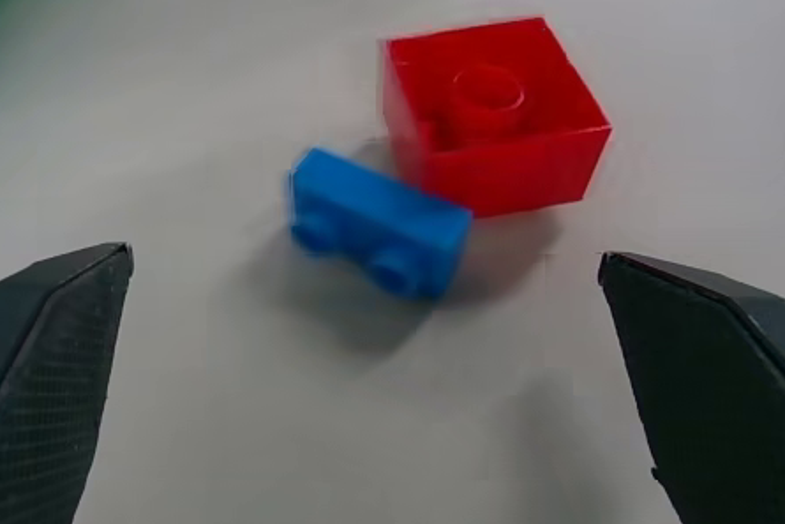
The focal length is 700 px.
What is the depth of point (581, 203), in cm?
13.1
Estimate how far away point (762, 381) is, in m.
0.066
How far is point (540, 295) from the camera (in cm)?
12.1
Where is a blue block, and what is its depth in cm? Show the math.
Location: (380, 219)
Edges: (290, 191), (458, 264)
Apparent size = √((458 − 290)² + (264 − 191)²) = 183 px
Real size ≈ 3.2 cm
Distance from the camera = focal length × real size / apparent size = 700 × 3.2 / 183 = 12.2 cm
